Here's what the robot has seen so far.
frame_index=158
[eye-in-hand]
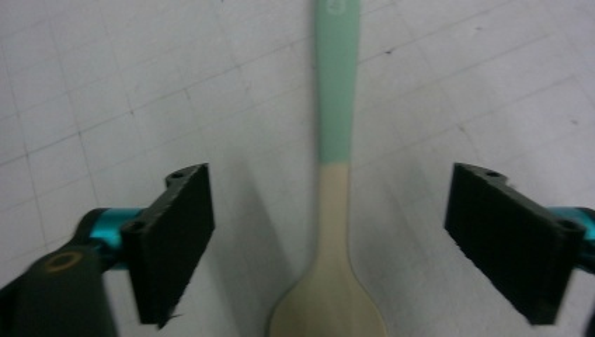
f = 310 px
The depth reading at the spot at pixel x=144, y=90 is 12.6 centimetres.
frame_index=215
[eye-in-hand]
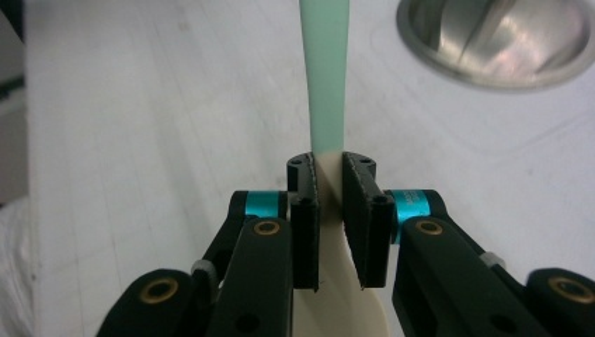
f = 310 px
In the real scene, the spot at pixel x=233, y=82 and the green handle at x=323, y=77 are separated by 16.8 centimetres, point to point.
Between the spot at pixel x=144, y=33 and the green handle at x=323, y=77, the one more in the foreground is the green handle at x=323, y=77.
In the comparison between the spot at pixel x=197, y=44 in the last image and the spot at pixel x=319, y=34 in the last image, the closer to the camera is the spot at pixel x=319, y=34 in the last image.
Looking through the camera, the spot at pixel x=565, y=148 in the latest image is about 18.4 centimetres away.
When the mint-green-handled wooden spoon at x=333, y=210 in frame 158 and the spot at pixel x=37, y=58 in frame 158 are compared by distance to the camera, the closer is the mint-green-handled wooden spoon at x=333, y=210 in frame 158.
